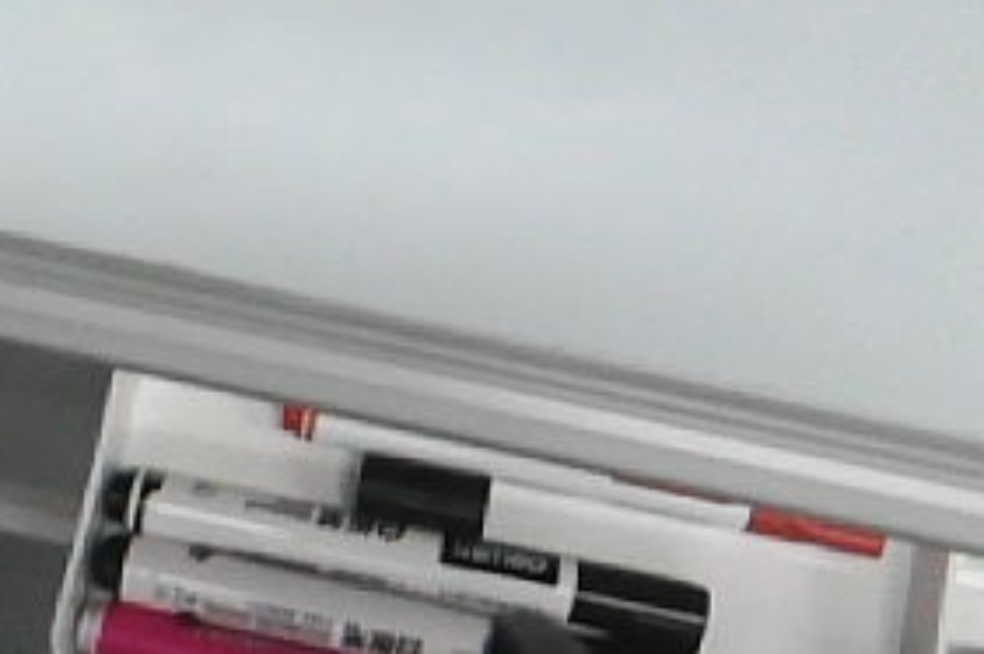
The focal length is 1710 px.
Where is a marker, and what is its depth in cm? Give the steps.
Pixel: (481, 575)
Endpoints: (105, 496), (705, 620)
Size in the image = √((705 − 105)² + (620 − 496)²) = 613 px
True size ≈ 14.5 cm
Depth = focal length × true size / size in the image = 1710 × 14.5 / 613 = 40.4 cm
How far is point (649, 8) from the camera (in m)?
0.228
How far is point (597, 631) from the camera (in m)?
0.405
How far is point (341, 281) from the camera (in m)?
0.267
